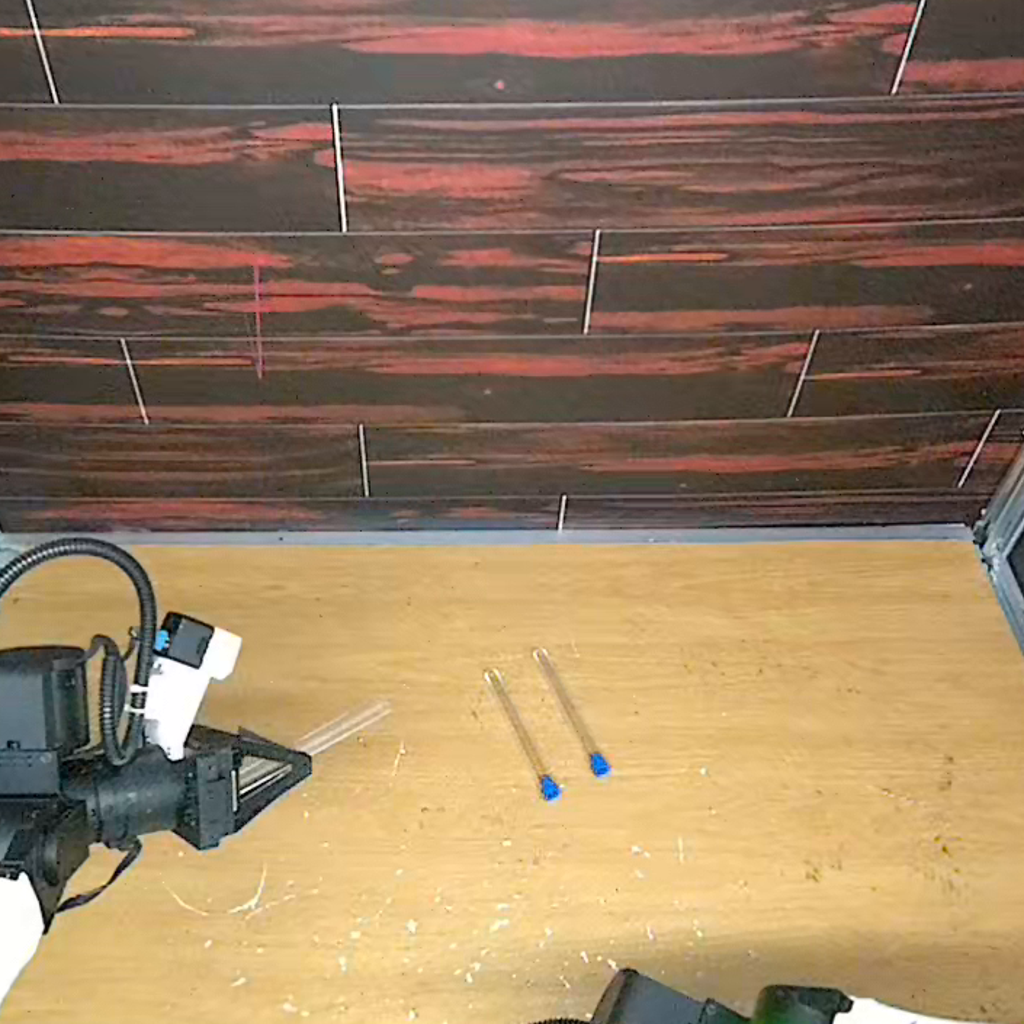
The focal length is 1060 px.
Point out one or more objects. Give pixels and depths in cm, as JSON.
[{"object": "clear test tube", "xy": [493, 679], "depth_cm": 108.2}, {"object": "clear glass test tube", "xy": [541, 658], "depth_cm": 110.1}]
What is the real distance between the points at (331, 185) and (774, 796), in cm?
68.3
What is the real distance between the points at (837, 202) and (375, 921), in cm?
74.0
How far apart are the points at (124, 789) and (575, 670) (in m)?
0.562
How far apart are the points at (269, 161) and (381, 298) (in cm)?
15.8
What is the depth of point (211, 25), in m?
0.813
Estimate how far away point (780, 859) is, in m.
0.966
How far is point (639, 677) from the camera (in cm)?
110.5
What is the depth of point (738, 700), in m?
1.097
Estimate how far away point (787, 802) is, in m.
1.002
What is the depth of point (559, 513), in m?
1.223
